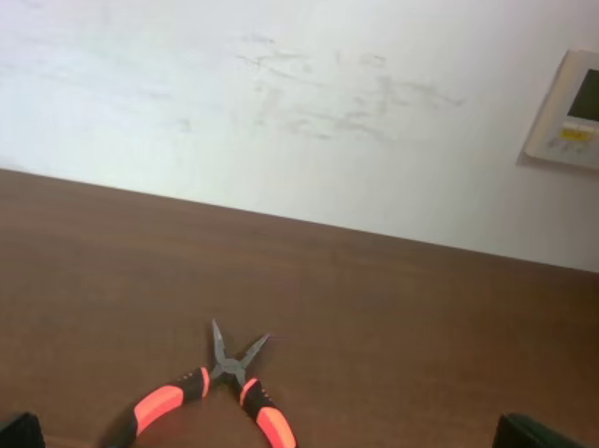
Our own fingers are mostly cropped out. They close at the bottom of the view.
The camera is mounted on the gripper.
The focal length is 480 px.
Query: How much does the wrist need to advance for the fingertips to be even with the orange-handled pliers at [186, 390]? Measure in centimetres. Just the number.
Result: 18.0
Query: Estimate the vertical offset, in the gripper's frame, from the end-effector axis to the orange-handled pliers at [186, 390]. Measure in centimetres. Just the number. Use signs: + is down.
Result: 13.8
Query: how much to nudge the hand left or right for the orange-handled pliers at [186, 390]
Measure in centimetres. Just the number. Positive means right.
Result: -5.3
